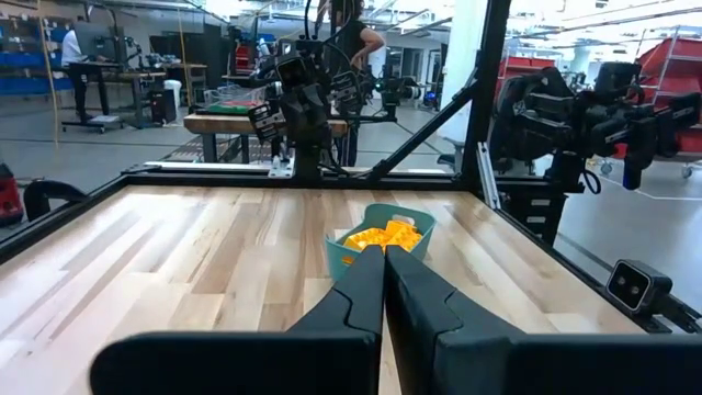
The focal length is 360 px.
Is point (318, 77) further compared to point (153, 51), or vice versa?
point (153, 51)

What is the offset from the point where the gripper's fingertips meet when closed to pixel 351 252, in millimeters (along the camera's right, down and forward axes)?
(-12, 38, 279)

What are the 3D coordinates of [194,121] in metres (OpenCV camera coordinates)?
(-0.765, -0.384, 1.706)

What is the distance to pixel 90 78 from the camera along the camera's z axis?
4.773 meters

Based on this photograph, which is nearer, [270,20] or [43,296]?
[43,296]

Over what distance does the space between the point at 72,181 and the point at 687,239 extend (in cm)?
504.9

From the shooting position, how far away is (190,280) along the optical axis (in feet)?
1.367

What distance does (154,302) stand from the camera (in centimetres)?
37.4

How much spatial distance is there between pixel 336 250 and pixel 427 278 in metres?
0.326

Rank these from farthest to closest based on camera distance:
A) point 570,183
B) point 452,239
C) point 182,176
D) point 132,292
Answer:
point 570,183
point 182,176
point 452,239
point 132,292

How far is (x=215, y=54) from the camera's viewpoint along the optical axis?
4446mm

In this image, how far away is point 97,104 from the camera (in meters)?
4.976

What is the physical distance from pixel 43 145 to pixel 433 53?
466.4cm

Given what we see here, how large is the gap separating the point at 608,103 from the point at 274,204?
709 mm

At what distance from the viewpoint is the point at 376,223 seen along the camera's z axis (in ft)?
1.691

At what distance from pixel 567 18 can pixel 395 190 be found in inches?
195.98

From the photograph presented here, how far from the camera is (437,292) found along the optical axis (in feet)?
0.242

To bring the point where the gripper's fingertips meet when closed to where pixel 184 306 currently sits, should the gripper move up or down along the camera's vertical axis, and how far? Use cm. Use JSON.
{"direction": "down", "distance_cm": 9.2}

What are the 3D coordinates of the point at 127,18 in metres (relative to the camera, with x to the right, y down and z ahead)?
(-2.851, -2.309, 4.442)

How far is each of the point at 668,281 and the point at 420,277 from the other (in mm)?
432

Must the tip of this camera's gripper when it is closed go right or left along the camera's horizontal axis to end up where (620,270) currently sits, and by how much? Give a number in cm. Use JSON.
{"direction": "right", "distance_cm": 29.7}

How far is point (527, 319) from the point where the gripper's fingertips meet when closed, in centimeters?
34.3

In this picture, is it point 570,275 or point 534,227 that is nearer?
point 570,275

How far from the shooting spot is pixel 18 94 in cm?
472.8

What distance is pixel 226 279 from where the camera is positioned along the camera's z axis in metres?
0.423

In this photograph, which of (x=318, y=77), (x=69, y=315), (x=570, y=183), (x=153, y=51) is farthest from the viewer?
(x=153, y=51)

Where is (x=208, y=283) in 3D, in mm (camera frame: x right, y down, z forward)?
(-168, 96, 412)
